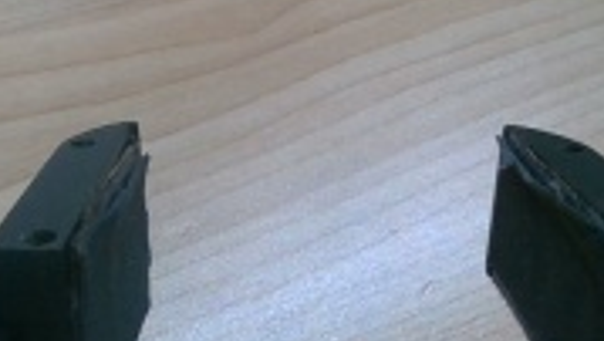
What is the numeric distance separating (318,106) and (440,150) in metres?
0.032

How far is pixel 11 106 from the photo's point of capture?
6.58 inches

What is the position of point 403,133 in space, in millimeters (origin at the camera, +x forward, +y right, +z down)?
(185, 25, -9)

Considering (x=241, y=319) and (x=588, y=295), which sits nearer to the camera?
(x=588, y=295)

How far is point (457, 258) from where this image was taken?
0.554ft

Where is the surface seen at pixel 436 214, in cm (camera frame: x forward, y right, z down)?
(17.4, 3.2, 1.0)

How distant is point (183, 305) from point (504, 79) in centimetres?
10.9

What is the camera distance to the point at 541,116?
197mm

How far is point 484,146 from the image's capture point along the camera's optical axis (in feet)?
0.618

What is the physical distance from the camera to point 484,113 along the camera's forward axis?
194 millimetres

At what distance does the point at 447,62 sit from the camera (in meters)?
0.201

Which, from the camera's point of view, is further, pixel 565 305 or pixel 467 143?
pixel 467 143

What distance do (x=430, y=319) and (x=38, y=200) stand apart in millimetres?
98

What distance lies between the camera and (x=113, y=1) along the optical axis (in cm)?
19.0

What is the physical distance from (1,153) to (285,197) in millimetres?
64

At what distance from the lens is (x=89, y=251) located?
8.0cm

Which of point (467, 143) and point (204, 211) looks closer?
point (204, 211)

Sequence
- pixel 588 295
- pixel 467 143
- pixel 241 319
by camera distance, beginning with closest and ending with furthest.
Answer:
pixel 588 295, pixel 241 319, pixel 467 143

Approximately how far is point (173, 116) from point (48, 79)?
0.102 feet

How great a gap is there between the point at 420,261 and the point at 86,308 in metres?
0.101

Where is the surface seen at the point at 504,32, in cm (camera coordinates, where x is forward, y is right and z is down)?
(21.2, 5.7, -3.9)

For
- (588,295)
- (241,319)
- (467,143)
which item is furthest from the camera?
(467,143)

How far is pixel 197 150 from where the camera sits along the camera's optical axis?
6.72 inches
